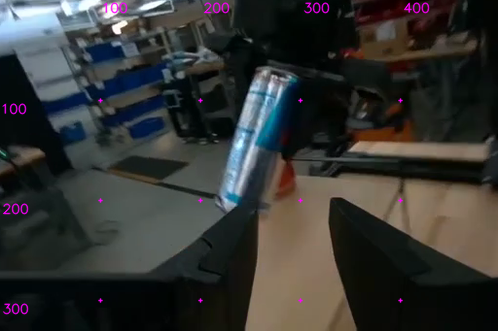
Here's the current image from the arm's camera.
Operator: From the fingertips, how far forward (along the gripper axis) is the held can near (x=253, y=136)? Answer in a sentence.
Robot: Measured along the approach axis, the fingertips are short of the held can near (x=253, y=136) by 167 millimeters.
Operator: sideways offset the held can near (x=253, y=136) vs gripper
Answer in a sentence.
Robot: The left-right offset of the held can near (x=253, y=136) with respect to the end effector is 23 millimeters left.
